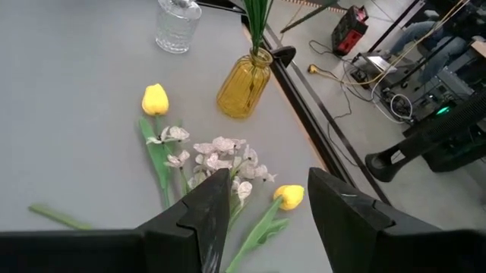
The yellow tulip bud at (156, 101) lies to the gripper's left.
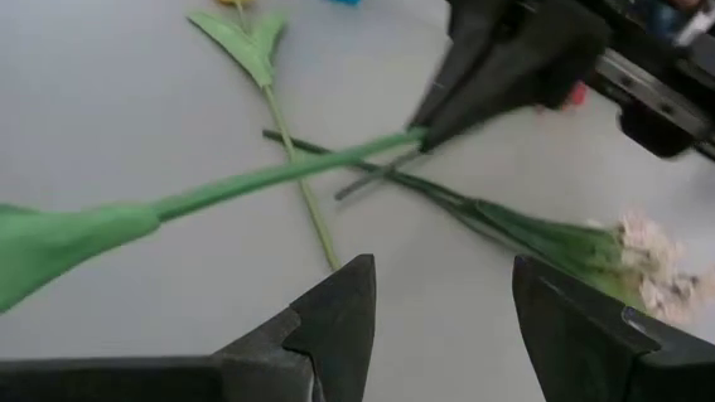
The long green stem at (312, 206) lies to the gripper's left.
